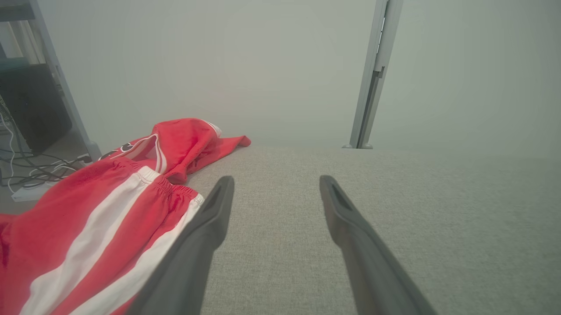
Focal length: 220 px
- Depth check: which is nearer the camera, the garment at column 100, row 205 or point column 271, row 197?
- In the comparison between the garment at column 100, row 205 and point column 271, row 197, the closer to the camera is the garment at column 100, row 205.
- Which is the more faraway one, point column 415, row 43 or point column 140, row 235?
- Seen from the camera, of point column 415, row 43 and point column 140, row 235 the further one is point column 415, row 43.
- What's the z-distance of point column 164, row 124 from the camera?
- Point column 164, row 124 sits 35.7 centimetres from the camera.
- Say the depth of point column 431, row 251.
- The distance between the lens and point column 431, row 251 is 22.1 centimetres.
